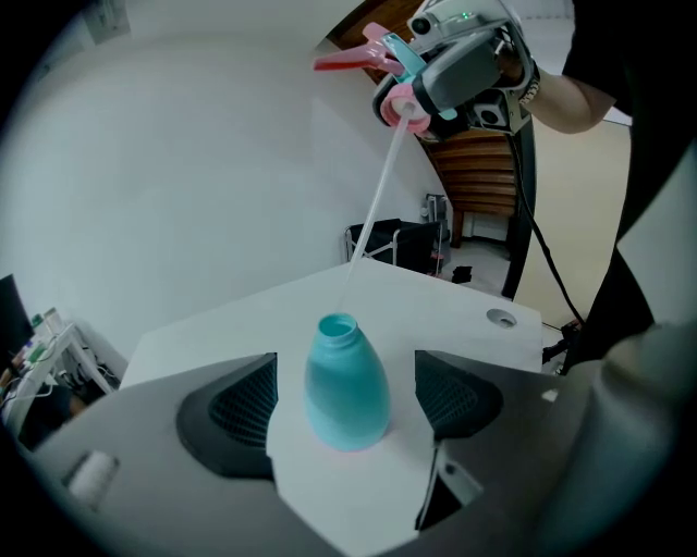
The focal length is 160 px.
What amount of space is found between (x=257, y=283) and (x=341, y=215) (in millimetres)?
816

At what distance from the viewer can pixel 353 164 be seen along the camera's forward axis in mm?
1210

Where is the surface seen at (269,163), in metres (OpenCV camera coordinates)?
(-0.489, -0.697, 0.846)

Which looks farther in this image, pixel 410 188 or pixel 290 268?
pixel 410 188

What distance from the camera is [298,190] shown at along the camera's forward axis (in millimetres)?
1021

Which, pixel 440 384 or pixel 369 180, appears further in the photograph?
pixel 369 180

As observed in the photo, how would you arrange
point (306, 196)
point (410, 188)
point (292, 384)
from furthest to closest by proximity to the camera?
1. point (410, 188)
2. point (306, 196)
3. point (292, 384)

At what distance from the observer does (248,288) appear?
99.3 cm

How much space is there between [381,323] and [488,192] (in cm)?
299.7

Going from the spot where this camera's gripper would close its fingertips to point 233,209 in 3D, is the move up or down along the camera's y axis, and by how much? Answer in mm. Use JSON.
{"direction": "up", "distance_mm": 441}

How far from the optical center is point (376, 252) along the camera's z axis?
1.125 meters

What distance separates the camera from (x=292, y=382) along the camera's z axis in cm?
19.2

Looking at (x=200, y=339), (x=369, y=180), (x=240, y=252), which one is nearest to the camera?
(x=200, y=339)

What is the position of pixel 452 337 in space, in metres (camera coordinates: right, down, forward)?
(0.174, 0.104, 0.239)

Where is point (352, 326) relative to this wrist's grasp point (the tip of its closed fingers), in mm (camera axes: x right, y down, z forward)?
(-6, -25, -21)

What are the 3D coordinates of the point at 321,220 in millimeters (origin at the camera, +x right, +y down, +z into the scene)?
(-201, -419, 1194)

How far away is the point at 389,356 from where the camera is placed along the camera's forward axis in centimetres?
22.4

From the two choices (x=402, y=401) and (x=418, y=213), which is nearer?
(x=402, y=401)

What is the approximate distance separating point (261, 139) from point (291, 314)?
3.560 feet

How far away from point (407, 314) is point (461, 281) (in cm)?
191.4

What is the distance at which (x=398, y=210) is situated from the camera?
1.702m

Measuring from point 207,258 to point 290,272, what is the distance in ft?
1.801

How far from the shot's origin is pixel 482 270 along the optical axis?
82.14 inches

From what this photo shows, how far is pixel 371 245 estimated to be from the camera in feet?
3.789

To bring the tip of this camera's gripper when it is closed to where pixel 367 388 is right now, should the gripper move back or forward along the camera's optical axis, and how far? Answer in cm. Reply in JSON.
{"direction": "back", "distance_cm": 2.3}

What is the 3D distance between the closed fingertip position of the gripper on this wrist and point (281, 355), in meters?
0.186

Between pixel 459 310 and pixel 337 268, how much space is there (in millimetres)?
399
